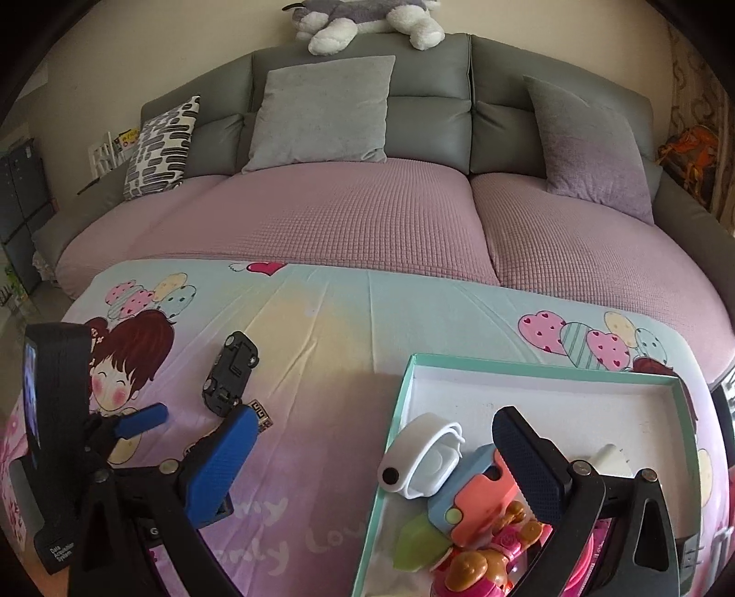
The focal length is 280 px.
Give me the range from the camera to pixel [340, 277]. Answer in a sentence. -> The camera is 0.320 meters from pixel [340, 277].
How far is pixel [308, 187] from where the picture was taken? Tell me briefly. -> Maybe 0.521 meters.
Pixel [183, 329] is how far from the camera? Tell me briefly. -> Around 0.266 meters.
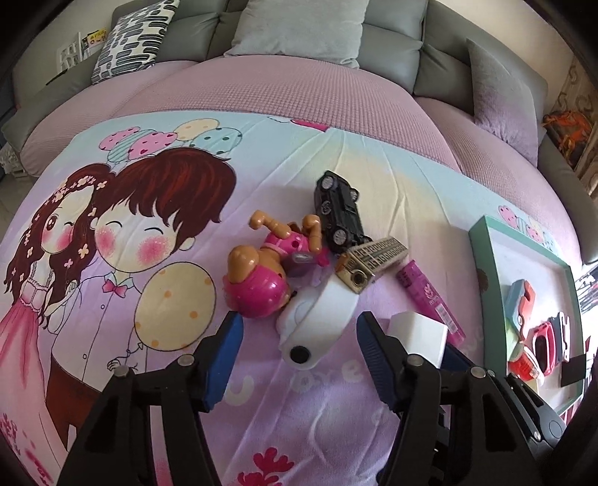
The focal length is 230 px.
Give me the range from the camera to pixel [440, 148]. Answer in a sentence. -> The camera is 0.335 meters from pixel [440, 148].
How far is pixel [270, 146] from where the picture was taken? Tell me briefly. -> Maybe 0.224 meters.
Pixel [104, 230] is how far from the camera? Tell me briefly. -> Around 0.151 meters.
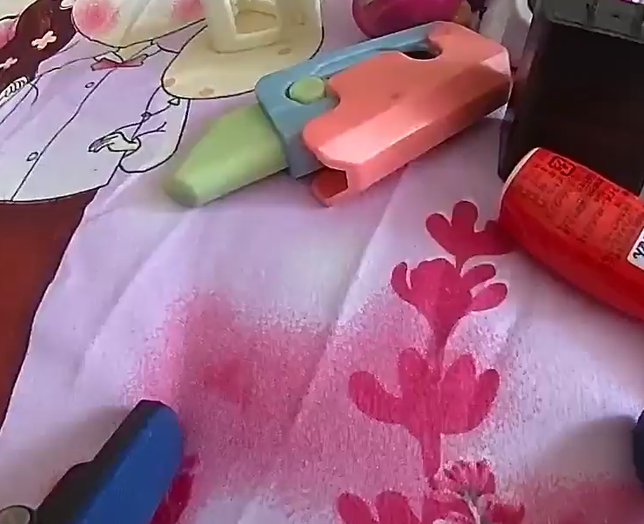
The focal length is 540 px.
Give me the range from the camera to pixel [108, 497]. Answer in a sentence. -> The camera is 0.080 meters from pixel [108, 497].
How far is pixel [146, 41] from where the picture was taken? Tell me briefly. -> Maybe 0.209 meters.
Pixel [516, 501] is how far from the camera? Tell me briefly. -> Around 0.090 meters.
